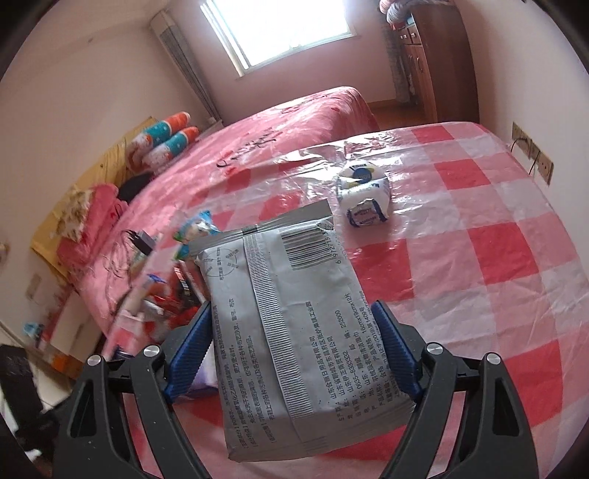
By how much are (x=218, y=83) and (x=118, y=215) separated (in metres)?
2.040

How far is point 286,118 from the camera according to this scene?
1.017 m

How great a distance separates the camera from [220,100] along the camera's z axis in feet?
7.890

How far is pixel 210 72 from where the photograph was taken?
2.092 metres

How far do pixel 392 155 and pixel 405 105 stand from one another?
7.284 ft

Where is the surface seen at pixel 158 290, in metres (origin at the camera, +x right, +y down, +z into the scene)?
(-0.151, 0.050, 0.211)

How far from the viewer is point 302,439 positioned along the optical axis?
0.069 m

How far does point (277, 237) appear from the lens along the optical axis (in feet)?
0.417

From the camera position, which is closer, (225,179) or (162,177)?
(225,179)

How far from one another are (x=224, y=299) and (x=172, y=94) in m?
3.185

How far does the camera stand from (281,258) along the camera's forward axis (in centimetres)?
11.9

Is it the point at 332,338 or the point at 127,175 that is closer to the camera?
the point at 332,338

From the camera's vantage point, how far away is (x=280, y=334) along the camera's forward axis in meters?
0.096

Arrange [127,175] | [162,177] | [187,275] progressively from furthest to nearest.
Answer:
[127,175], [162,177], [187,275]

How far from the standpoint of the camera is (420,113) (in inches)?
61.70

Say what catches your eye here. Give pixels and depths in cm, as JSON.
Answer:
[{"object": "pouch", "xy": [294, 324], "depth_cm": 9.9}]

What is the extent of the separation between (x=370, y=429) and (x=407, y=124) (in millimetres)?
1975

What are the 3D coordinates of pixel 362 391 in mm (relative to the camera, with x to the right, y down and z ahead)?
(28, 62, 78)
